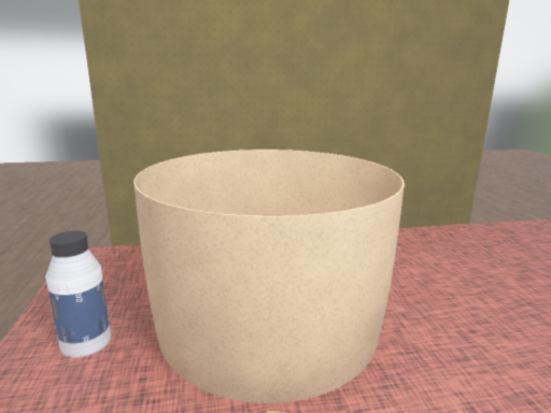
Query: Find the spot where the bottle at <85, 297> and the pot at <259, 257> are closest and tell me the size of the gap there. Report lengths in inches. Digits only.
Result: 1.6
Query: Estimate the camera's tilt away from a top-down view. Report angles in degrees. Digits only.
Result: 71
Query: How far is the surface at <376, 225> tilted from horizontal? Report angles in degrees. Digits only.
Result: 90
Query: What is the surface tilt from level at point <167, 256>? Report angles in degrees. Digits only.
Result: 89
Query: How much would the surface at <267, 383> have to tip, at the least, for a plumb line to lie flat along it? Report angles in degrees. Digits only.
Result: 6
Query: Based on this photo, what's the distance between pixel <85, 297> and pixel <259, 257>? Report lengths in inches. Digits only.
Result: 7.3
